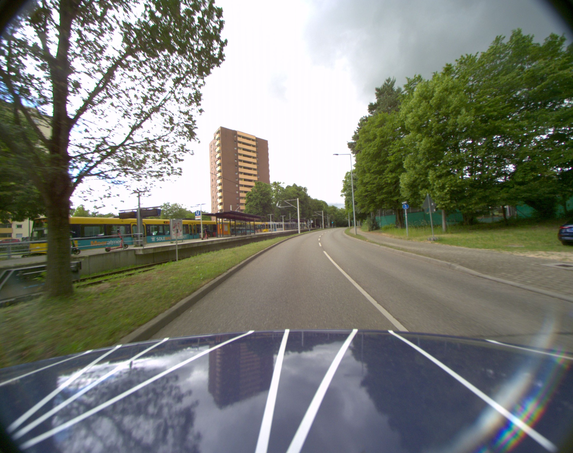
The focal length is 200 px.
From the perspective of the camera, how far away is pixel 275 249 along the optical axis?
578 inches

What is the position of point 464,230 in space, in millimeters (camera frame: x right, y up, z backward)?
(15066, -116, -17138)

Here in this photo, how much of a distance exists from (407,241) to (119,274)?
1766 centimetres

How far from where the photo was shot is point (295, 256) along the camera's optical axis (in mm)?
10412

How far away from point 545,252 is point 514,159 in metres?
9.96

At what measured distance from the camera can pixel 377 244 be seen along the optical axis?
13546 millimetres

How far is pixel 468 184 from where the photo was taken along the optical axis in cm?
1328

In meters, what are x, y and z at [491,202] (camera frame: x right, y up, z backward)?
(13.90, 1.80, -13.74)

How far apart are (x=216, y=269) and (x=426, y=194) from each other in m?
15.1

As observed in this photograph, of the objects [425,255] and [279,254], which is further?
[279,254]

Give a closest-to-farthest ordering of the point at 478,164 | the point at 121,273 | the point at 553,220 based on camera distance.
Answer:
the point at 121,273 → the point at 478,164 → the point at 553,220

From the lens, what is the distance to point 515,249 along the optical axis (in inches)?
356

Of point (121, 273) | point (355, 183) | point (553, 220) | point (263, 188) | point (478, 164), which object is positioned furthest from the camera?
point (263, 188)

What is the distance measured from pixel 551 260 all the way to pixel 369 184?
19.2 m

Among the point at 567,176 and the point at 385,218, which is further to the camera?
the point at 385,218

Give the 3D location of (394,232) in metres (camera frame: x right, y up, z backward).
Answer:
(10.21, -0.33, -19.19)

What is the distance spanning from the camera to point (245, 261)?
8.96 meters

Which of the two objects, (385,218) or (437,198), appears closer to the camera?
(437,198)

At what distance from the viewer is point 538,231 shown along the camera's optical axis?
1267 centimetres

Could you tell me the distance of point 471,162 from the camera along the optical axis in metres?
14.1

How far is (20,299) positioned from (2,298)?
34 cm

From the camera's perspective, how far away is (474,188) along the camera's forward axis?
14323mm

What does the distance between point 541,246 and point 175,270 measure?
1612cm
